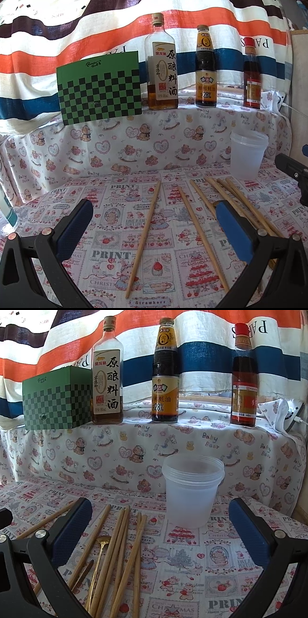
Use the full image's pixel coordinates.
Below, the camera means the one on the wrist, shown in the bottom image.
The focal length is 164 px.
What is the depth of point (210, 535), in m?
0.228
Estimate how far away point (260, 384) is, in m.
0.293
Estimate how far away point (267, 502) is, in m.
0.304
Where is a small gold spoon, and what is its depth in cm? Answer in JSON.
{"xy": [99, 554], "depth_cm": 18.2}
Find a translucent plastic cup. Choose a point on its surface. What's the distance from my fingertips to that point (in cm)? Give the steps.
Where the fingertips would meet: at (162, 496), depth ≈ 12.9 cm
Translucent plastic cup: at (191, 491), depth ≈ 21.6 cm
Ahead = object depth - fingertip depth = 21.6 - 12.9 = 8.7 cm
Right of the fingertips ≈ 4.1 cm
Down from the fingertips ≈ 1.7 cm
Straight-line distance = √(ahead² + right² + down²) = √(8.7² + 4.1² + 1.7²) = 9.8 cm
